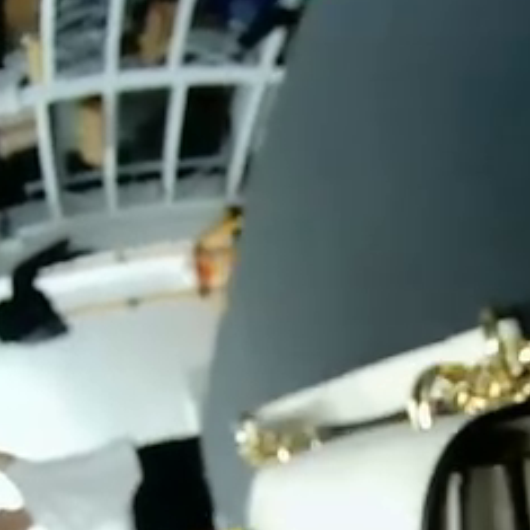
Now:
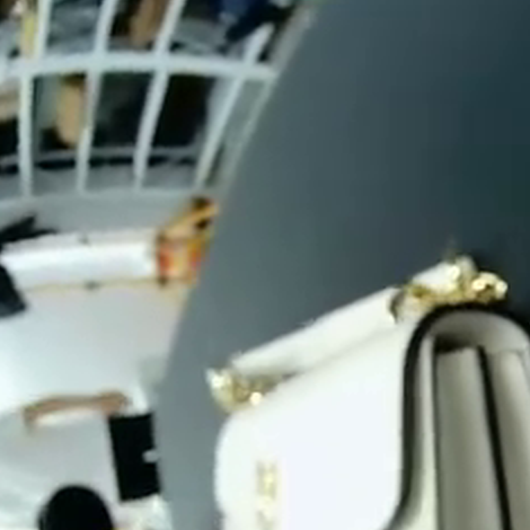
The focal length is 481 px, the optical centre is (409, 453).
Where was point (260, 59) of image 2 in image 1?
[276, 63]
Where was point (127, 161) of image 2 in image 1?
[155, 176]
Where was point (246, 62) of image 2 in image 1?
[264, 66]
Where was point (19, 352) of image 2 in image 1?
[65, 373]
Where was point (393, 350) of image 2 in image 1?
[422, 478]
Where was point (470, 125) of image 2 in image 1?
[499, 139]
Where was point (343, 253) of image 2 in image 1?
[368, 294]
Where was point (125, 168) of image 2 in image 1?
[154, 183]
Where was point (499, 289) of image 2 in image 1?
out of view
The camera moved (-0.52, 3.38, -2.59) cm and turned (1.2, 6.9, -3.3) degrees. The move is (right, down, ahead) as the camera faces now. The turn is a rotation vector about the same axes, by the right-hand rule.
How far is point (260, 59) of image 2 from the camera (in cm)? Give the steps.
In image 1: (276, 63)
Lens distortion: too large to triangulate
Depth by eye ≈ 208.1 cm
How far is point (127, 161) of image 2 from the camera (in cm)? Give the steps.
In image 1: (155, 176)
Lens distortion: too large to triangulate
Depth by eye ≈ 281.8 cm
